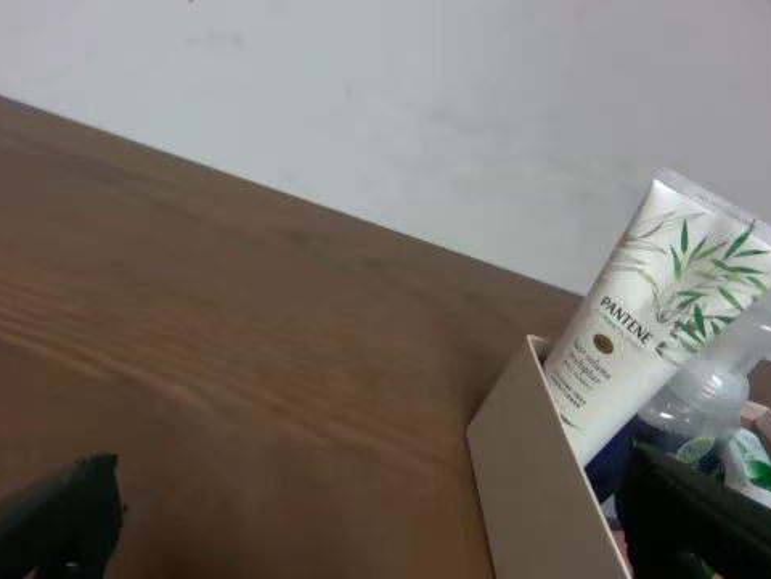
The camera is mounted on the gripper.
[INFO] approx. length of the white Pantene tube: 4.9 inches
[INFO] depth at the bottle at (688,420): 11.3 inches
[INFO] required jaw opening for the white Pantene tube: 2.3 inches
